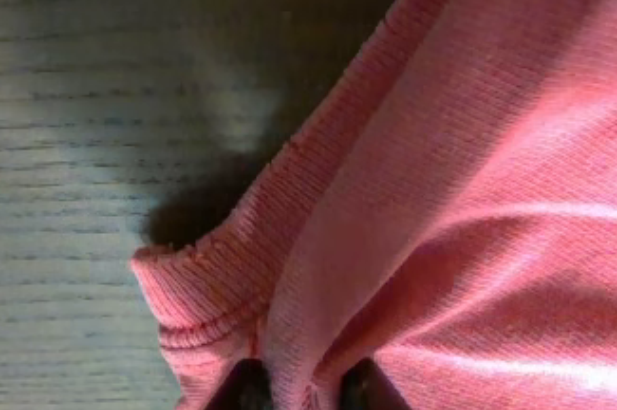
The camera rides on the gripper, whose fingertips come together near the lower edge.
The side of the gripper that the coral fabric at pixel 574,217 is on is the right.
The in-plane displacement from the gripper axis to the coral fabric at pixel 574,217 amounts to 1.6 in to the right and 1.1 in up.
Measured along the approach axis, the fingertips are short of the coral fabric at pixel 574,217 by 0.3 in.
